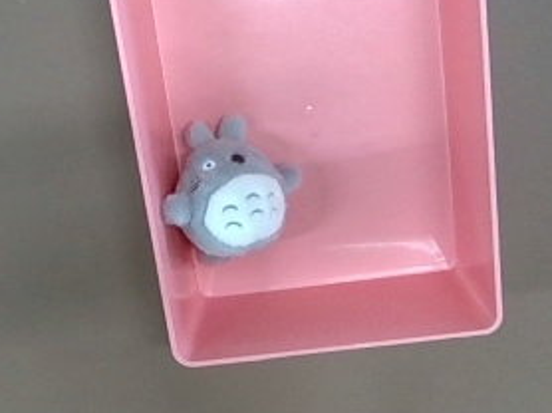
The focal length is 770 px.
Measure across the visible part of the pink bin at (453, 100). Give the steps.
Real span ≈ 24.4 cm
Edge pixels: (135, 147), (489, 97)
Span in the image = √((489 − 135)² + (147 − 97)²) = 358 px
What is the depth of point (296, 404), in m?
0.686
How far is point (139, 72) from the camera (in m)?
0.541
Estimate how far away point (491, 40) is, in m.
0.594
